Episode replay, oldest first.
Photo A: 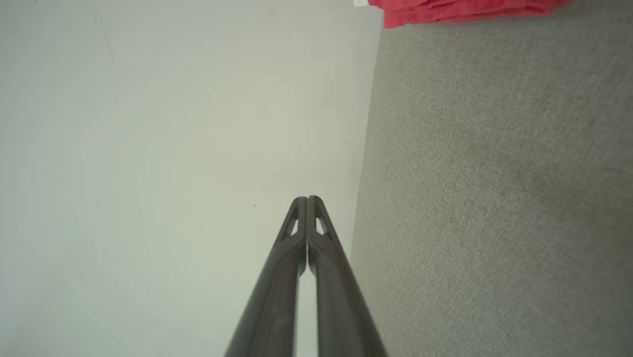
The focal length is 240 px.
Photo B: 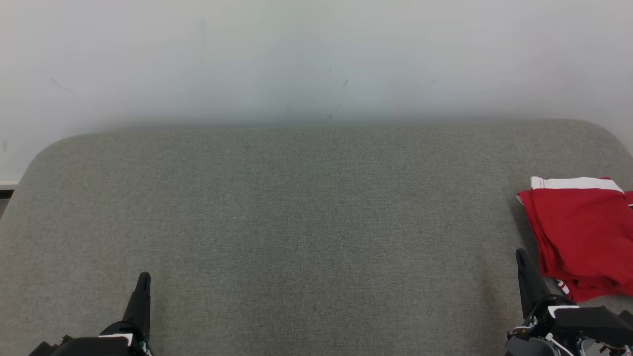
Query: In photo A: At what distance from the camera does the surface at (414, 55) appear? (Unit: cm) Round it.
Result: 26 cm
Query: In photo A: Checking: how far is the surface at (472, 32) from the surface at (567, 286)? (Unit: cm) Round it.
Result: 17 cm
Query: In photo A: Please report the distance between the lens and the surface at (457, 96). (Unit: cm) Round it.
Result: 19 cm
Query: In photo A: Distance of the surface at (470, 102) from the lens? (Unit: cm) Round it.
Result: 17 cm
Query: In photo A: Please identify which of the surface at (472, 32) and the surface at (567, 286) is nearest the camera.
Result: The surface at (567, 286)
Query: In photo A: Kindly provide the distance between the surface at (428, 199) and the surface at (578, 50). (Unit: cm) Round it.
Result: 14 cm
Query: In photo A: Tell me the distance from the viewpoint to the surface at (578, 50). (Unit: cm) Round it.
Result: 11 cm
